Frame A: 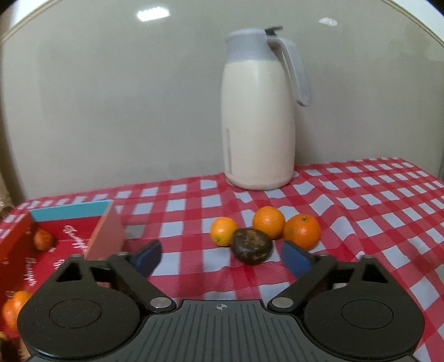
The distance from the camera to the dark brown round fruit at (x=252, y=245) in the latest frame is 19.7 cm.
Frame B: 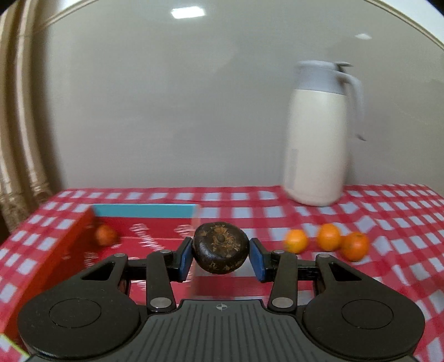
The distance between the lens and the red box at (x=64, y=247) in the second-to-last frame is 22.7 cm.
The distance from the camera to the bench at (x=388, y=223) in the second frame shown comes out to 29.2 cm.
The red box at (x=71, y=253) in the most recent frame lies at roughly 20.5 cm from the camera.
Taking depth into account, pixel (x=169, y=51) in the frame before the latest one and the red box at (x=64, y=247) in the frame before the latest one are 40.1 cm apart.
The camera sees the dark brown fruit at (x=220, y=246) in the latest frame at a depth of 12.6 cm.
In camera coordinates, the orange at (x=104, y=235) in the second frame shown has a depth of 26.1 cm.
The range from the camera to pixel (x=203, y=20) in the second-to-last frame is 31.8 cm.
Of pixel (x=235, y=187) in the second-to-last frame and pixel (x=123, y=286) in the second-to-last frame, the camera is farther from pixel (x=235, y=187) in the second-to-last frame.
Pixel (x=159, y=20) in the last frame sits 33.3 cm from the camera.
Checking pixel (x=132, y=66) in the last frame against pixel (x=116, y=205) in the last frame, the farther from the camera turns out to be pixel (x=132, y=66) in the last frame.
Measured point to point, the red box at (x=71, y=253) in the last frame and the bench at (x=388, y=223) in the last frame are 51.2 cm apart.
